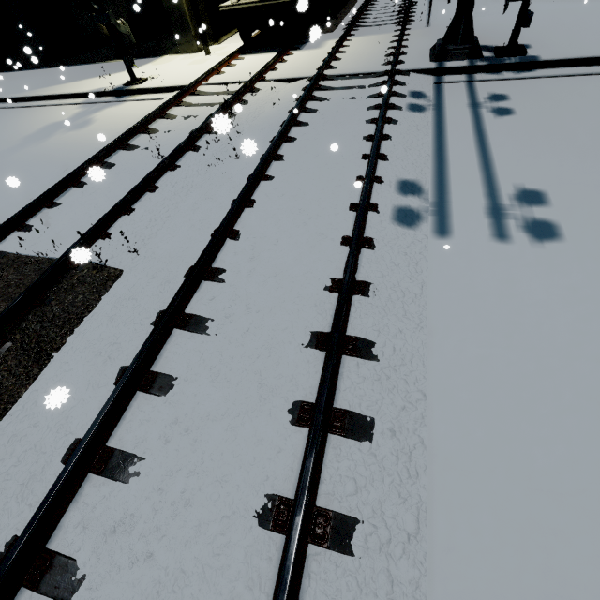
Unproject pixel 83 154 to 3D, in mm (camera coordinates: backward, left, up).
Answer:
(-8219, 5920, 3994)

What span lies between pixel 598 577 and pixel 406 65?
10.8 m

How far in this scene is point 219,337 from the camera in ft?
11.8

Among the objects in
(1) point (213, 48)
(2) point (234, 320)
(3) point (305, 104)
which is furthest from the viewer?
(1) point (213, 48)

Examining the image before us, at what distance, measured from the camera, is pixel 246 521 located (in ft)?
7.89

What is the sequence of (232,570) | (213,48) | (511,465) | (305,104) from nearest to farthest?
(232,570) < (511,465) < (305,104) < (213,48)

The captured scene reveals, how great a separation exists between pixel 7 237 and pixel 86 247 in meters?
2.07

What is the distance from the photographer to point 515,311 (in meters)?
3.48

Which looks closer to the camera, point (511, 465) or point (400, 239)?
point (511, 465)

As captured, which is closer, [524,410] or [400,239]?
[524,410]

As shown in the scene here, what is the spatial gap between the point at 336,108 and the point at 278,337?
21.9 feet

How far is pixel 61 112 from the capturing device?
36.4 feet

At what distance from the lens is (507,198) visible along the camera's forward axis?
4762 millimetres

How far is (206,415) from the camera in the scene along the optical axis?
300 cm

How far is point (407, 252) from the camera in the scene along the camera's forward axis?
4180 millimetres

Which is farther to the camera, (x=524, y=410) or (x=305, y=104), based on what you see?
(x=305, y=104)

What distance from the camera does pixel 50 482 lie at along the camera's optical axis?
2.78 m

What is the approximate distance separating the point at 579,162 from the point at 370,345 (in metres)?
5.23

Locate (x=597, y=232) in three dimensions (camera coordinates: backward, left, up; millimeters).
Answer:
(-4078, -4046, 924)

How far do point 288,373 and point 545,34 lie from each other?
12.5m

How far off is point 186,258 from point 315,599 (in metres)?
4.11

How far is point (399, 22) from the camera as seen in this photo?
12.0 m

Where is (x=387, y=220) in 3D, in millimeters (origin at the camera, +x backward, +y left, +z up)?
(-4562, -1333, 1205)
